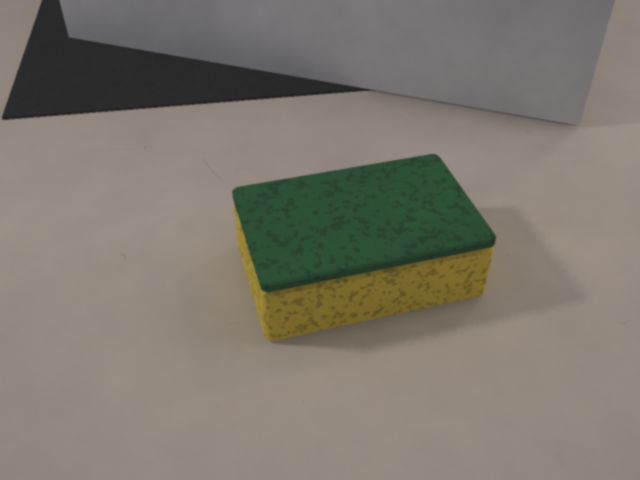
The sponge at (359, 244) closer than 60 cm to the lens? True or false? true
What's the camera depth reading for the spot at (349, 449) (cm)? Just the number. 29.2
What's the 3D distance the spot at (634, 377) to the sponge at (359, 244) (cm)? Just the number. 13.8
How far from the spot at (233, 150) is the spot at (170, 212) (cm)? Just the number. 7.0
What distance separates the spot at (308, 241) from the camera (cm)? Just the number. 32.8
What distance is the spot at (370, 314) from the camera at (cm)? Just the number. 34.0
